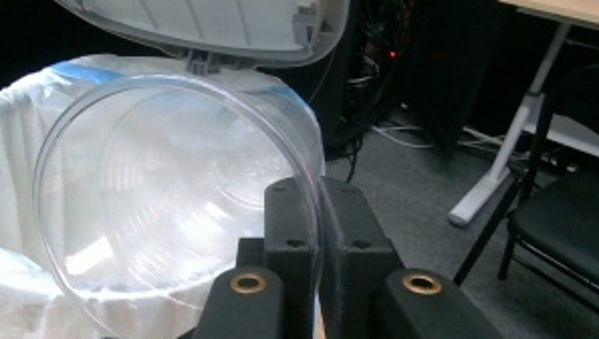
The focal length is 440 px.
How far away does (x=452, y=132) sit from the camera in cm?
172.1

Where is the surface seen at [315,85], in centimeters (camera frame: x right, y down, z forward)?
(5.5, -30.1, 161.7)

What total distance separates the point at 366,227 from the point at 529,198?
100.6 cm

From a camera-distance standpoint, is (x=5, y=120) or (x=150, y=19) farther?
(x=150, y=19)

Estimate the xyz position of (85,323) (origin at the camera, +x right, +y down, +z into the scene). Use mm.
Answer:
(-74, 54, 144)

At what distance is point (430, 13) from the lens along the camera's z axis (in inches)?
70.92

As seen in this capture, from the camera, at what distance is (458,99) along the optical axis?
65.50 inches

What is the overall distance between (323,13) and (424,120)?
176.7 centimetres

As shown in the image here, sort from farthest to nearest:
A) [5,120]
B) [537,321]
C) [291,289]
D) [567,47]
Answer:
[567,47] > [537,321] > [5,120] > [291,289]

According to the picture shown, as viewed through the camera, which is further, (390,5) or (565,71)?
(390,5)

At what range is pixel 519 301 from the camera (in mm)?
1278

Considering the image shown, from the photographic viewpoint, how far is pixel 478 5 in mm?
1510

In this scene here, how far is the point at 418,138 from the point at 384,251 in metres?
2.08

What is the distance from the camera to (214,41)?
0.29 metres

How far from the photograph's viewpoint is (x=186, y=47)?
0.30m

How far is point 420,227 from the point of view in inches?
60.86

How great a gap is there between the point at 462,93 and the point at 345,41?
467 mm

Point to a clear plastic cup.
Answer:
[162,216]
